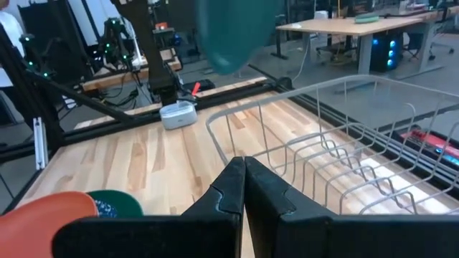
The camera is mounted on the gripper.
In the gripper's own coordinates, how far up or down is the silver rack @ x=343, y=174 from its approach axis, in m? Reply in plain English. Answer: The up/down offset of the silver rack @ x=343, y=174 from the tool axis, in the gripper's own frame, is 0.166 m down.
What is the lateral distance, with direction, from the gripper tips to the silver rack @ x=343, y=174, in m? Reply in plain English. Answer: The side offset from the fingertips to the silver rack @ x=343, y=174 works out to 0.189 m right.
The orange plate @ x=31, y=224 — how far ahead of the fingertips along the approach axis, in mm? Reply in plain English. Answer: Along the tool axis, the orange plate @ x=31, y=224 sits beyond the tool tip by 183 mm.
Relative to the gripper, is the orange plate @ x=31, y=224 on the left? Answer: Yes
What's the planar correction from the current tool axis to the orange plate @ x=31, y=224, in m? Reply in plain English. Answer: To center the orange plate @ x=31, y=224 on the tool axis, the gripper moves 0.314 m left and 0.209 m down.
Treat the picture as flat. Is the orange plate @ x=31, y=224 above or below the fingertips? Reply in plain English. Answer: In the picture, the orange plate @ x=31, y=224 is below the fingertips.
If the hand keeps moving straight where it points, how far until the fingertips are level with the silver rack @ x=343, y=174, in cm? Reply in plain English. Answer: The fingertips would draw level with the silver rack @ x=343, y=174 after a forward move of 25.9 cm.
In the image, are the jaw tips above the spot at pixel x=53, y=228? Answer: Yes.
